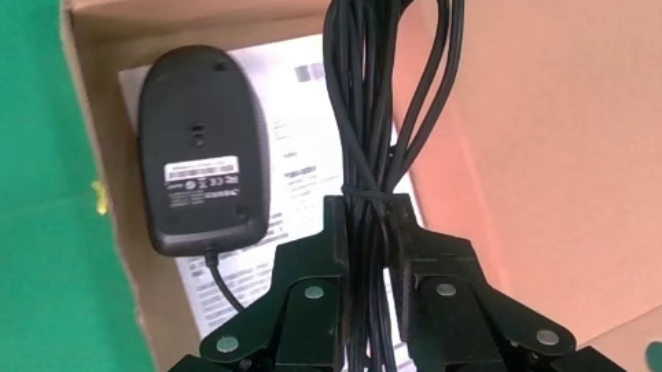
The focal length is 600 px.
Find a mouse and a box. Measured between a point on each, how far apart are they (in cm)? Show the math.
Mouse: pixel (203, 166), depth ≈ 27.1 cm
Box: pixel (118, 162), depth ≈ 29.1 cm
Gap in the image plane ≈ 4.6 cm
Depth gap = 29.1 - 27.1 = 2.0 cm
Total distance = √(gap in the image plane² + depth gap²) = √(4.6² + 2.0²) = 5.0 cm
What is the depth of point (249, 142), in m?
0.279
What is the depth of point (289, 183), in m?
0.328
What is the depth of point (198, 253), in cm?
27.9
